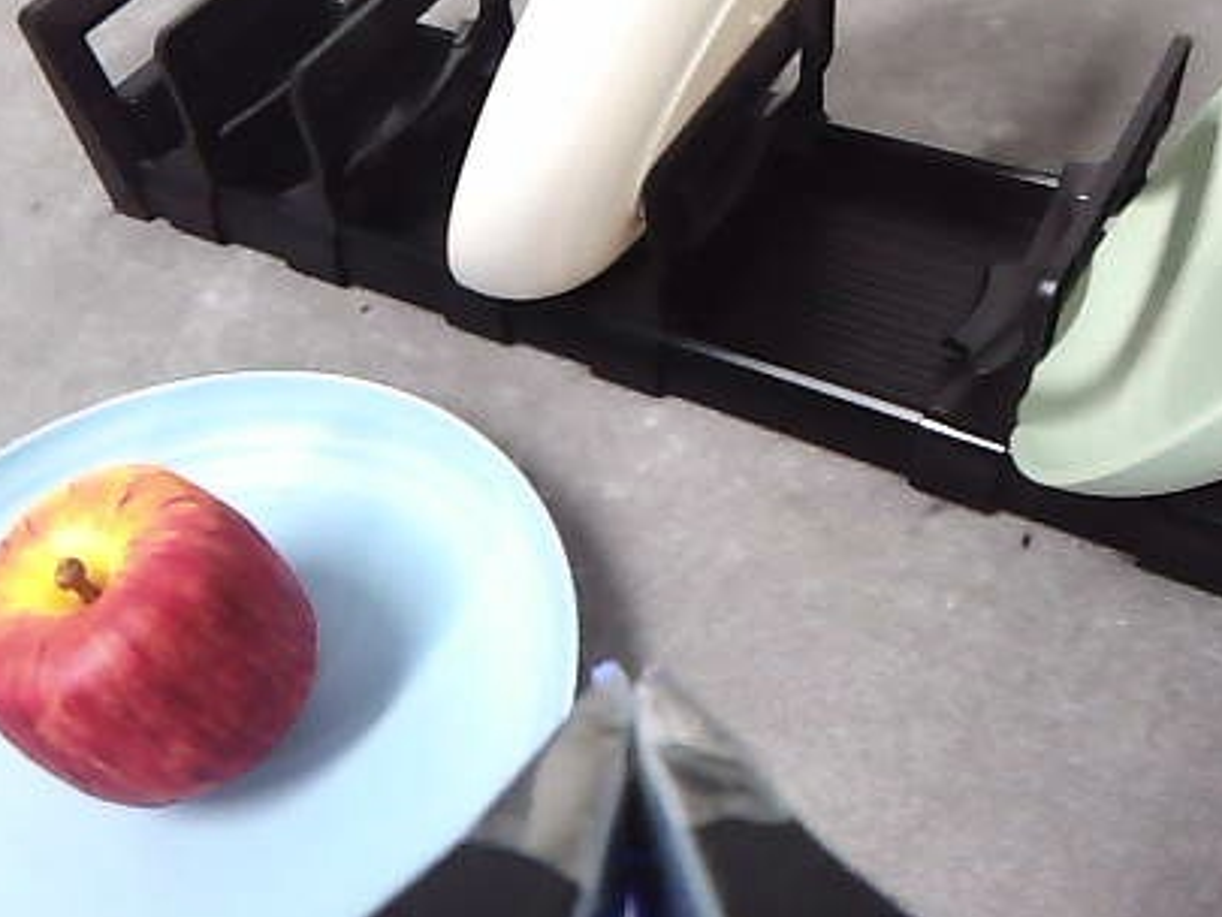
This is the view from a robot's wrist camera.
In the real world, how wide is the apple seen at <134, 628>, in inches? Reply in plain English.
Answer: The estimated width of the apple seen at <134, 628> is 2.9 in.
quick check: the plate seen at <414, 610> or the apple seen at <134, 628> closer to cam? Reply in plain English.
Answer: Of the plate seen at <414, 610> and the apple seen at <134, 628>, the camera is closer to the apple.
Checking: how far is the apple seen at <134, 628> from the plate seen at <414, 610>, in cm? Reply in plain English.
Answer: The vector from the apple seen at <134, 628> to the plate seen at <414, 610> has a length of 8.9 cm.
